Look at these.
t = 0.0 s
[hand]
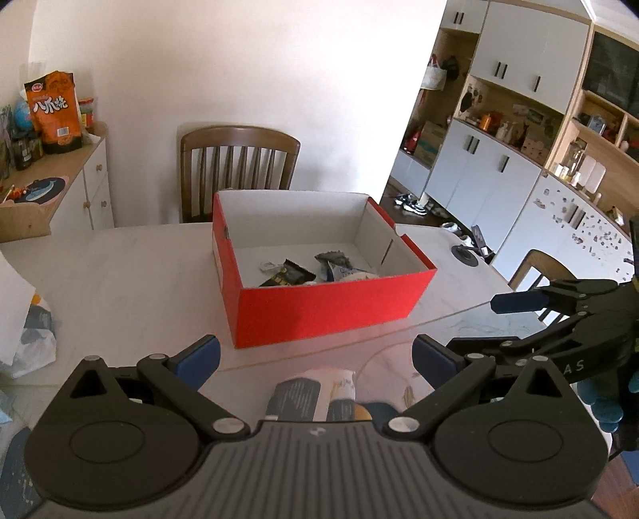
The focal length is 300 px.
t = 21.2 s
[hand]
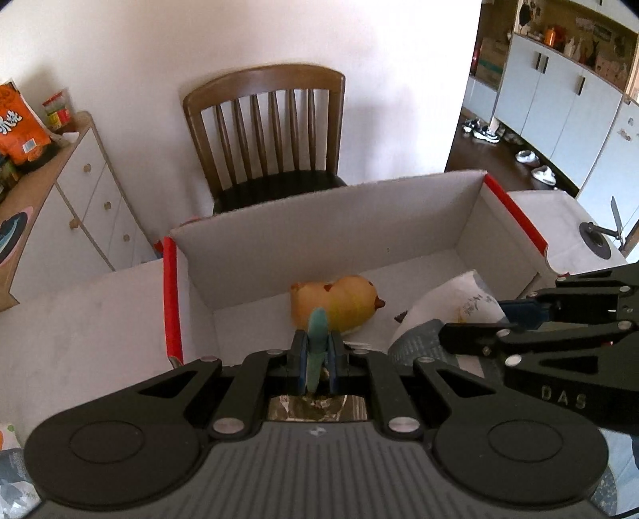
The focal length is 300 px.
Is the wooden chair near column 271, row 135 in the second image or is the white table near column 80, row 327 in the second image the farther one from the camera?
Between the wooden chair near column 271, row 135 in the second image and the white table near column 80, row 327 in the second image, the greater distance from the camera belongs to the wooden chair.
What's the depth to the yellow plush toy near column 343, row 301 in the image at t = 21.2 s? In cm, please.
The yellow plush toy near column 343, row 301 in the image at t = 21.2 s has a depth from the camera of 22.4 cm.
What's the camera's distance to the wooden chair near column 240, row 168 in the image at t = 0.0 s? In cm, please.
Measured from the camera, the wooden chair near column 240, row 168 in the image at t = 0.0 s is 104.1 cm away.
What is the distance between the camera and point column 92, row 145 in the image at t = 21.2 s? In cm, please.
The depth of point column 92, row 145 in the image at t = 21.2 s is 53.7 cm.
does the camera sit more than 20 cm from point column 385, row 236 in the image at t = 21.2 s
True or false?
true
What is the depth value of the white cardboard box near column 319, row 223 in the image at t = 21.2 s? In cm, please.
As far as I can tell, the white cardboard box near column 319, row 223 in the image at t = 21.2 s is 22.6 cm from the camera.
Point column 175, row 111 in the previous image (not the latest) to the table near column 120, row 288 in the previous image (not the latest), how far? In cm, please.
A string stretched from point column 175, row 111 in the previous image (not the latest) to the table near column 120, row 288 in the previous image (not the latest) would measure 76.8 cm.
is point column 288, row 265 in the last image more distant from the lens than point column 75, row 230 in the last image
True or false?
false
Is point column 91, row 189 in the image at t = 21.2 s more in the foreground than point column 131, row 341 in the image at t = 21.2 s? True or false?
false
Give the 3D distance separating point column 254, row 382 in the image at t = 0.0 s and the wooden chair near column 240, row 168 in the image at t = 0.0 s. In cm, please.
Measured in 3D, the distance from point column 254, row 382 in the image at t = 0.0 s to the wooden chair near column 240, row 168 in the image at t = 0.0 s is 90.2 cm.
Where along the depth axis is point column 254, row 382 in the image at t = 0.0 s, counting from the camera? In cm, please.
As far as I can tell, point column 254, row 382 in the image at t = 0.0 s is 32.4 cm from the camera.
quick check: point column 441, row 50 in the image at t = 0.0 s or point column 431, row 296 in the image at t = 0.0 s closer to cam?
Comparing how far point column 441, row 50 in the image at t = 0.0 s and point column 431, row 296 in the image at t = 0.0 s are from the camera, the nearer is point column 431, row 296 in the image at t = 0.0 s.
